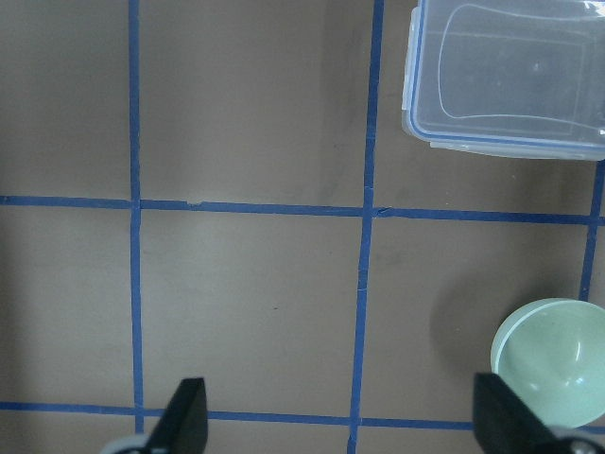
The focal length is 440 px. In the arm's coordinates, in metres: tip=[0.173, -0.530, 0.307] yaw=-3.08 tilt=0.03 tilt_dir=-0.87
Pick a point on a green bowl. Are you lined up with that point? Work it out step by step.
Green bowl: pixel (549, 345)
Going straight down, the gripper lands at: (322, 256)
Gap right in the image: about 0.246 m
Gap up in the image: about -0.104 m
Image right, in the arm's axes = (cos(yaw), sin(yaw)) = (cos(-3.08), sin(-3.08)) = (-0.998, -0.062)
Image up, in the arm's axes = (-sin(yaw), cos(yaw)) = (0.062, -0.998)
Move = gap right * image right + gap up * image up = 0.246 * (-0.998, -0.062) + (-0.104) * (0.062, -0.998) = (-0.252, 0.089) m
Goal = tip + move = (0.173, -0.530) + (-0.252, 0.089) = (-0.079, -0.441) m
Length of the move = sqrt((-0.252)^2 + 0.089^2) = 0.267 m
Lined up (within 0.02 m)? 0.267 >= 0.02, so no
